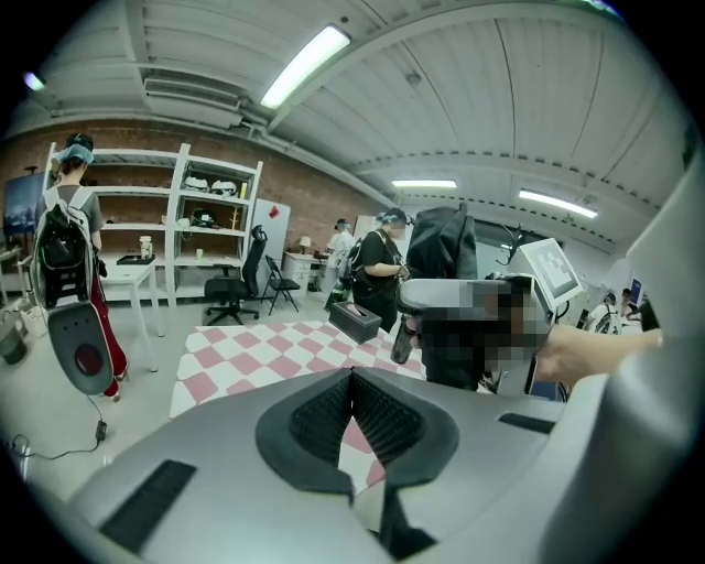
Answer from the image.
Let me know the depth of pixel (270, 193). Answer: 2.64 metres
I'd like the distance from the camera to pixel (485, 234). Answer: 3.57 metres
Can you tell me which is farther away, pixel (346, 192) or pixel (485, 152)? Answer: pixel (346, 192)
